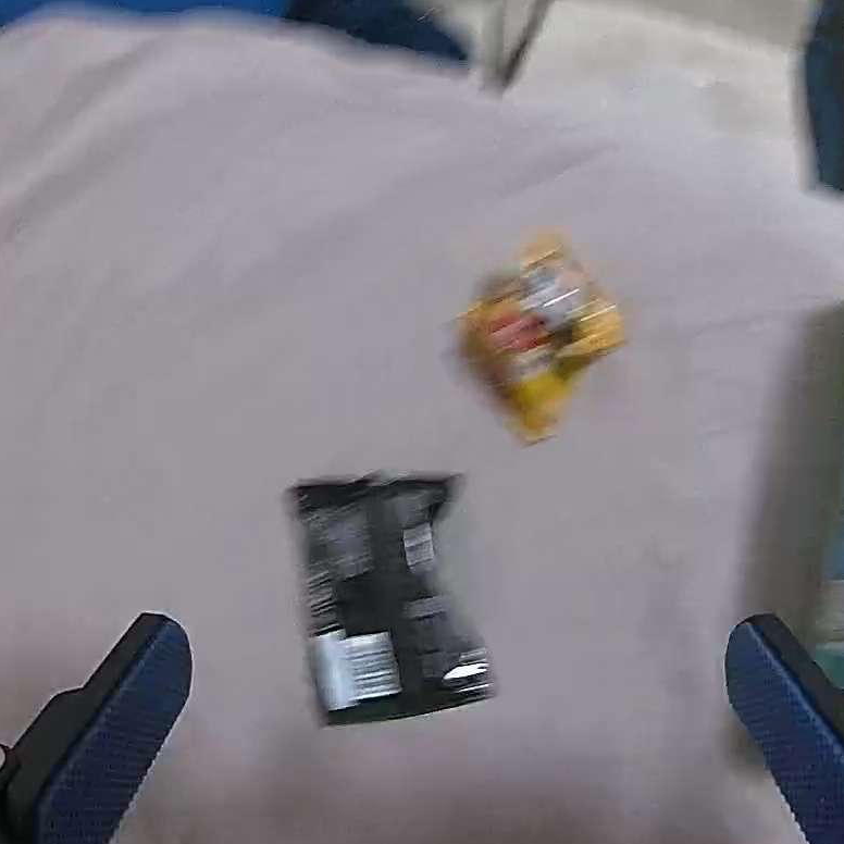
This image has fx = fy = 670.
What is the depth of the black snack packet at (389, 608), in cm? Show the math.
Physical span ~ 12.3 cm
Edge pixels: (368, 476), (408, 717)
Span in the image = sqrt((408 - 368)**2 + (717 - 476)**2) = 244 px
Distance from the camera = focal length * physical span / span in the image = 670 * 12.3 / 244 = 33.8 cm
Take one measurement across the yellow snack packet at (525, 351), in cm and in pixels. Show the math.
Physical span ~ 8.0 cm
Edge pixels: (485, 385), (600, 290)
Span in the image = sqrt((600 - 485)**2 + (385 - 290)**2) = 149 px
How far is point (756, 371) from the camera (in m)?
0.362
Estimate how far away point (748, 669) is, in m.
0.101
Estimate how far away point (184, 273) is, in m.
0.376
